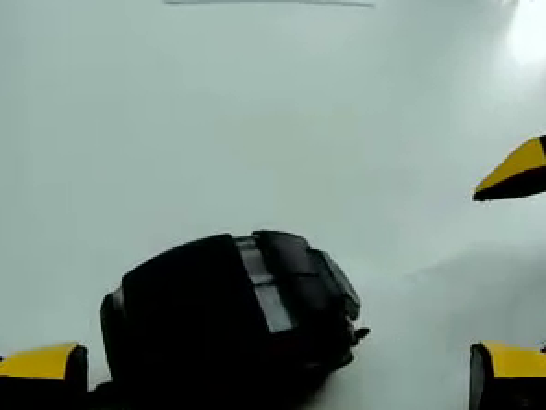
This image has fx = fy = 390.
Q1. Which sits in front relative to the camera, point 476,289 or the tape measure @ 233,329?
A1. tape measure @ 233,329

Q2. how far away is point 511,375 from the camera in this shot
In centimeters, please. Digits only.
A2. 8.0

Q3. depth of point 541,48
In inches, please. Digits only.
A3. 24.2

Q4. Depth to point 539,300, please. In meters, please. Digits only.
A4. 0.220

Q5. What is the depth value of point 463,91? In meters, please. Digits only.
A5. 0.392

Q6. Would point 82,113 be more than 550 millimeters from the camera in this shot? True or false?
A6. False.

